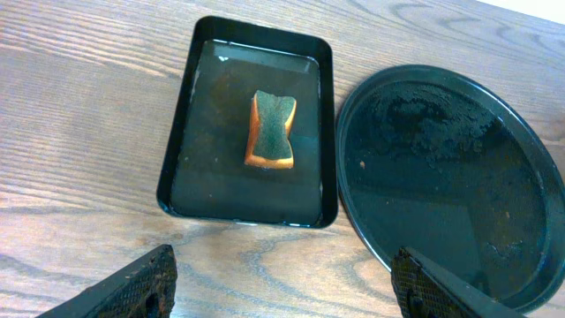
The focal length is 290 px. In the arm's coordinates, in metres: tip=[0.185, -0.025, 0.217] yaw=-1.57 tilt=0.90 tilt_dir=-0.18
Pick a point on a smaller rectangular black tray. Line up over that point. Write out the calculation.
Smaller rectangular black tray: pixel (248, 57)
Spot straight below the gripper: (233, 279)
Offset right in the image ≈ -0.005 m, ignoring height (the point only appears right of the landing spot because of the viewpoint)
Offset up in the image ≈ 0.290 m
Image right, in the arm's axes = (cos(yaw), sin(yaw)) = (cos(-1.57), sin(-1.57)) = (0.001, -1.000)
Image up, in the arm's axes = (-sin(yaw), cos(yaw)) = (1.000, 0.001)
Move = offset right × image right + offset up × image up = -0.005 × (0.001, -1.000) + 0.290 × (1.000, 0.001) = (0.290, 0.005) m
Goal = tip + move = (0.185, -0.025) + (0.290, 0.005) = (0.475, -0.020) m
Length of the move = √(0.290² + 0.005²) = 0.290 m
Lined up before the move (within 0.02 m)? 0.290 ≥ 0.02, so no
